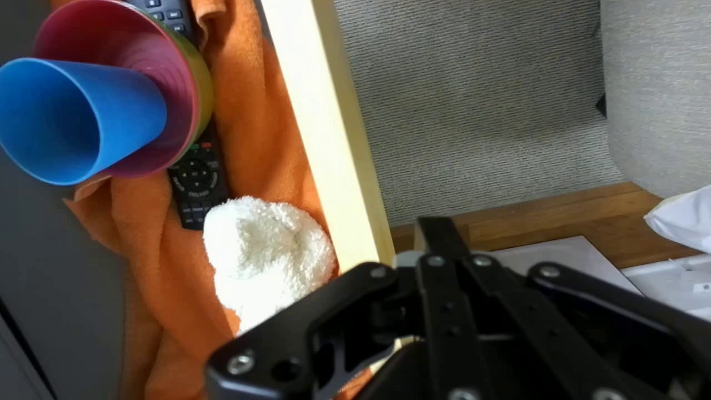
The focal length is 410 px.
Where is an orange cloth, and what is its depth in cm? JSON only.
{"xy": [181, 325], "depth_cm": 42.5}
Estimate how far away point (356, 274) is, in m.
0.119
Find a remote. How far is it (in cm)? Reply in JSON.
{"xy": [196, 174], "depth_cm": 35.8}
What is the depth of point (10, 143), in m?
0.260
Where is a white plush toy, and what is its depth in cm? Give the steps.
Location: (268, 243)
Edges: (214, 278), (314, 220)
Size in pixels = √((314 - 214)² + (278 - 220)²) = 116 px
Actual size ≈ 10.0 cm
Depth = focal length · actual size / size in pixels = 410 · 10.0 / 116 = 35.3 cm
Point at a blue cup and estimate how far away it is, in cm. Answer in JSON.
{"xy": [60, 132], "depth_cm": 28.6}
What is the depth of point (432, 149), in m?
0.953
